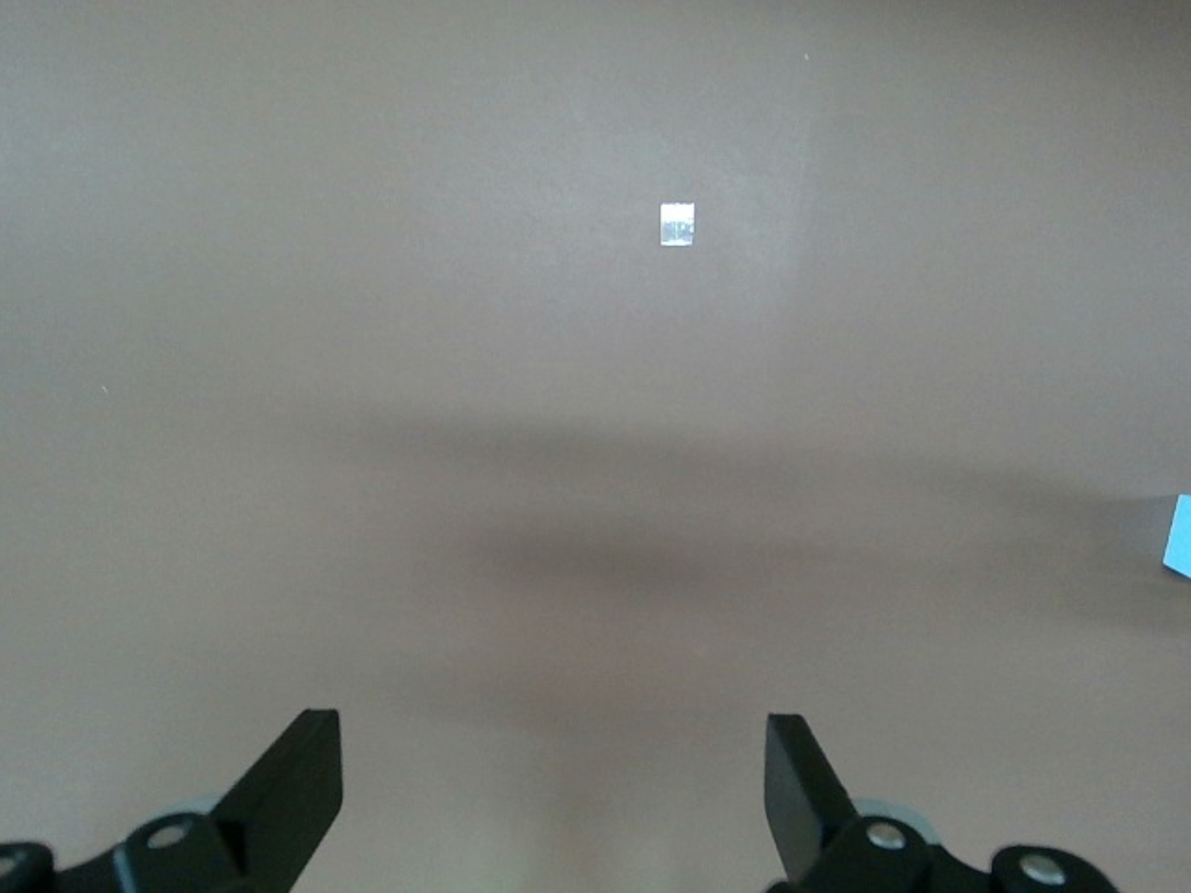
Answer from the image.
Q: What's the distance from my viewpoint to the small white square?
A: 540 millimetres
